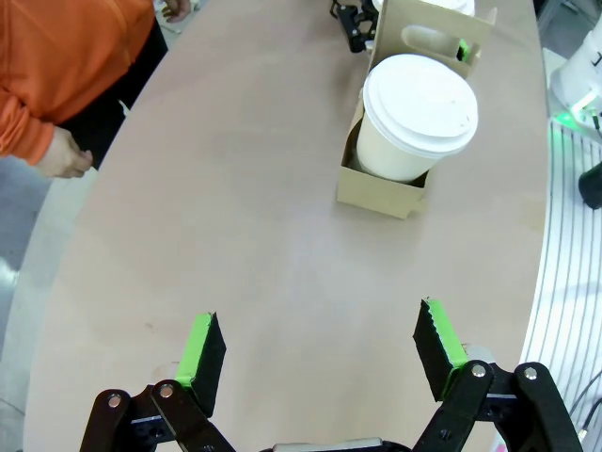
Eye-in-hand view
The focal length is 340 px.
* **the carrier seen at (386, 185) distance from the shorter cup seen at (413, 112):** 0.10 m.
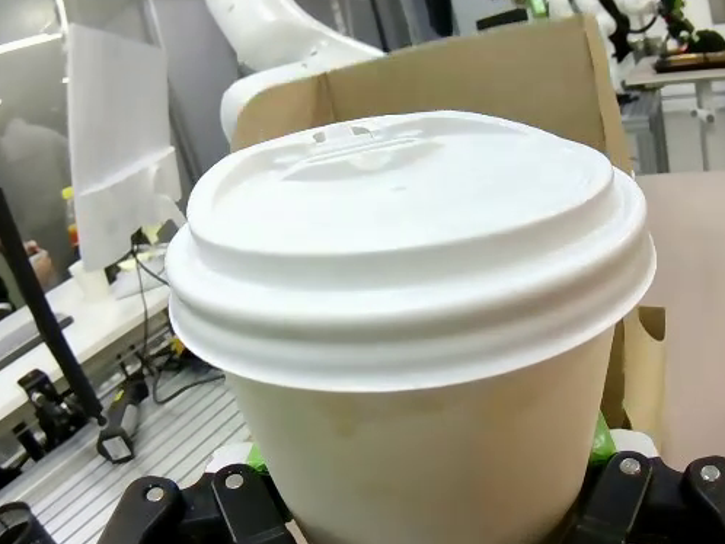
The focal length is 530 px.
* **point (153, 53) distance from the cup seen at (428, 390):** 1.22 m.
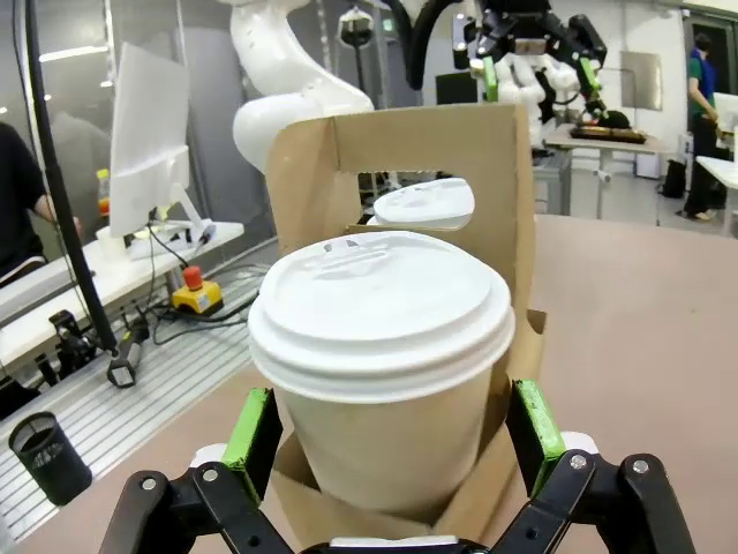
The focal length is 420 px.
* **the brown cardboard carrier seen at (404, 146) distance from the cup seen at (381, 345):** 0.11 m.
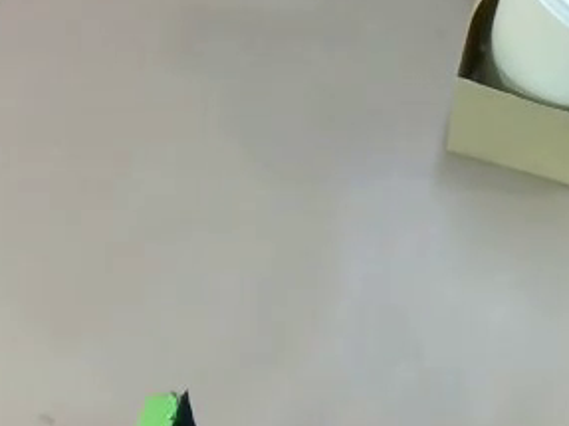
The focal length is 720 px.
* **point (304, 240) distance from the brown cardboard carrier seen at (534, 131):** 0.14 m.
